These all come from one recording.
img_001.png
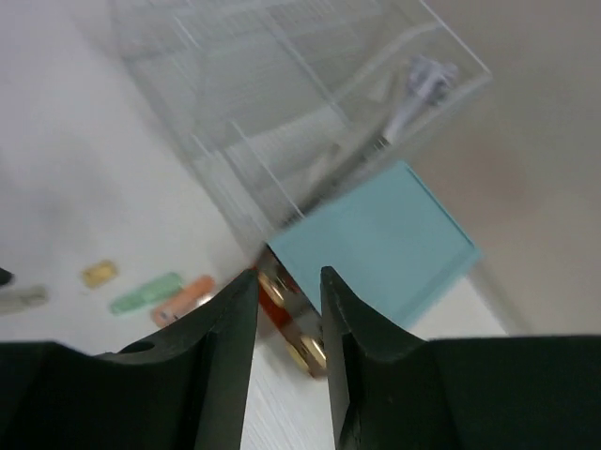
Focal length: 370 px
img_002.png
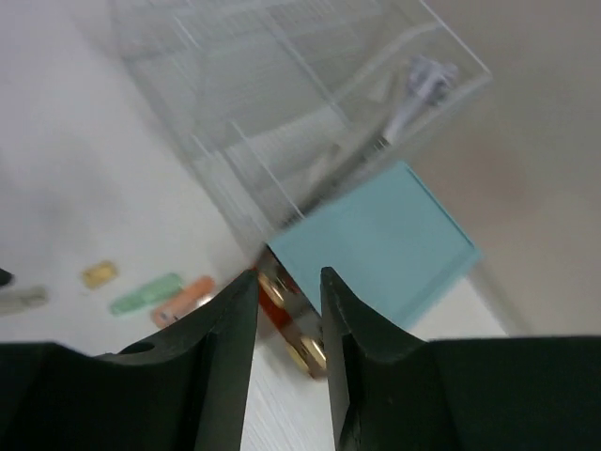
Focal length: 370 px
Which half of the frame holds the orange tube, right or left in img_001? Left.
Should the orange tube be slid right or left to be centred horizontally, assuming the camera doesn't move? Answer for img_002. Right.
